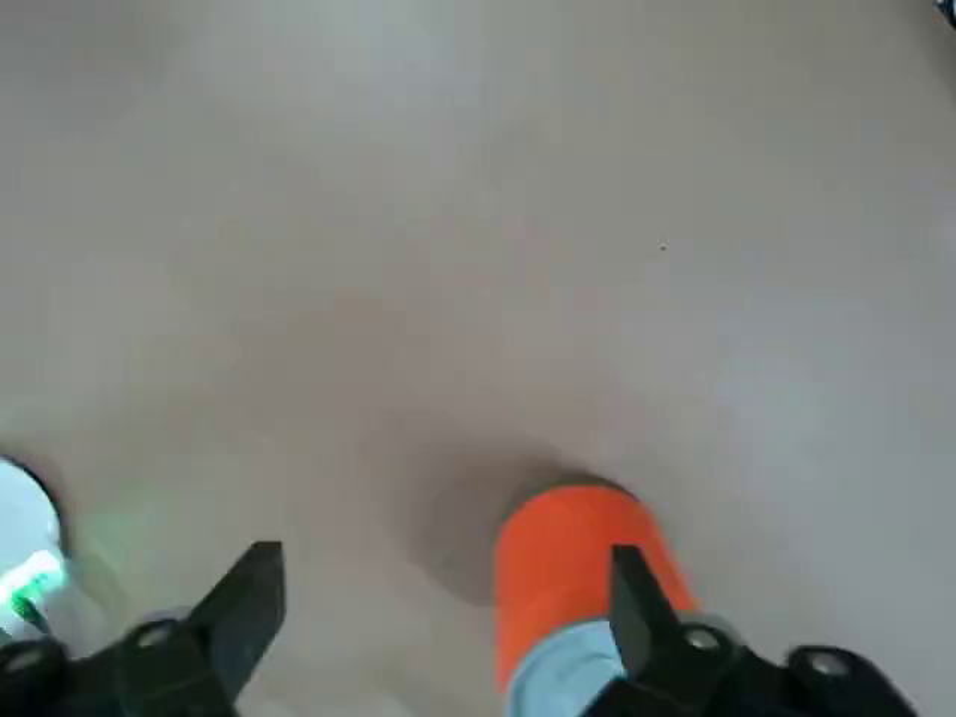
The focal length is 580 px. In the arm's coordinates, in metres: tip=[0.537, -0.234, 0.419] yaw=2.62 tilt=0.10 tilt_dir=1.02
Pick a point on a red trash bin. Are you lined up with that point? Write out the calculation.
Red trash bin: at (583, 584)
Where the gripper would land: (480, 320)
Offset right in the picture ≈ 0.081 m
Offset up in the picture ≈ -0.179 m
Picture right, in the arm's axes = (cos(yaw), sin(yaw)) = (cos(2.62), sin(2.62)) = (-0.867, 0.498)
Picture up, in the arm's axes = (-sin(yaw), cos(yaw)) = (-0.498, -0.867)
Move = offset right × picture right + offset up × picture up = 0.081 × (-0.867, 0.498) + (-0.179) × (-0.498, -0.867) = (0.019, 0.196) m
New position = tip + move = (0.537, -0.234) + (0.019, 0.196) = (0.556, -0.038) m
Length of the move = √(0.019² + 0.196²) = 0.197 m
Lined up (within 0.02 m)? 0.197 ≥ 0.02, so no
